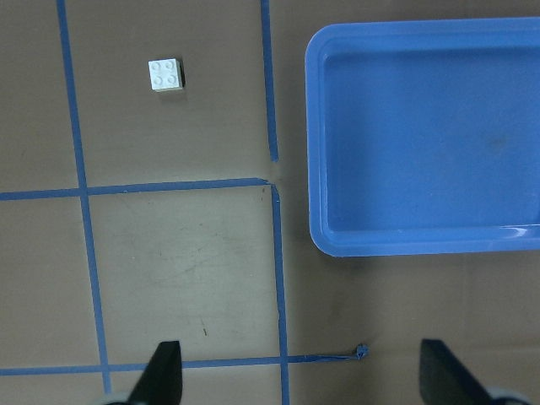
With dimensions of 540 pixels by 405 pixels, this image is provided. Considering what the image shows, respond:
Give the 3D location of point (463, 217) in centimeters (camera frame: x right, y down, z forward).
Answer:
(23.8, 1.9, 48.9)

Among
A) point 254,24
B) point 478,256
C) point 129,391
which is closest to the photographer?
point 254,24

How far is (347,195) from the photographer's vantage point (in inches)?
19.10

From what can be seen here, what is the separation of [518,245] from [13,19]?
2.173ft

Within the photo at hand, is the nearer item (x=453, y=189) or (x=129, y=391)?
(x=453, y=189)

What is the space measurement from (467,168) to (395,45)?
173 millimetres

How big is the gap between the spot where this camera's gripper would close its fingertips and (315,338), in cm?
37.9

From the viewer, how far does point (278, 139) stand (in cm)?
47.9

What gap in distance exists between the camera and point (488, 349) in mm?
517

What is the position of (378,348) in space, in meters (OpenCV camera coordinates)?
(0.139, 0.194, 0.518)

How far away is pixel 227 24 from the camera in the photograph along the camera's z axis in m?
0.461

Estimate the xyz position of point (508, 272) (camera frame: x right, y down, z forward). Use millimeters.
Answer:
(302, 91, 501)

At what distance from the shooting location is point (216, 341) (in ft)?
1.700

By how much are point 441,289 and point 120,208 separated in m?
0.425

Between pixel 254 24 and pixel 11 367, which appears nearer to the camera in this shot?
pixel 254 24

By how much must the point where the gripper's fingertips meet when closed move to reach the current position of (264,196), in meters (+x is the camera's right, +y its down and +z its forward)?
(-0.023, -0.066, 0.329)

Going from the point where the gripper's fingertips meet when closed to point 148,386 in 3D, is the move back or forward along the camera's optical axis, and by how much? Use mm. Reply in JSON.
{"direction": "back", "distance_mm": 47}

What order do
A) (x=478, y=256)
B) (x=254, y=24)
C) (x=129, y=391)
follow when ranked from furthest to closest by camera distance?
1. (x=129, y=391)
2. (x=478, y=256)
3. (x=254, y=24)

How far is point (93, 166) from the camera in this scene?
485mm

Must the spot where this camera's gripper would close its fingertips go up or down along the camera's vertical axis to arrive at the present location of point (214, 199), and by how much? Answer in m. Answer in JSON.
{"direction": "up", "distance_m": 0.061}

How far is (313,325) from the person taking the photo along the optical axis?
514 mm

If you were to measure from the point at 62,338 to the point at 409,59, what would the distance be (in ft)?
1.866

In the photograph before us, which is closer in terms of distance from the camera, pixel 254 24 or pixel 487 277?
pixel 254 24

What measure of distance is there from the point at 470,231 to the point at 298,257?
0.719 feet

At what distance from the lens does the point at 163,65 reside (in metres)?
0.459

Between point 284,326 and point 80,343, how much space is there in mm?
274

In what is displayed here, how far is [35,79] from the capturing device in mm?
470
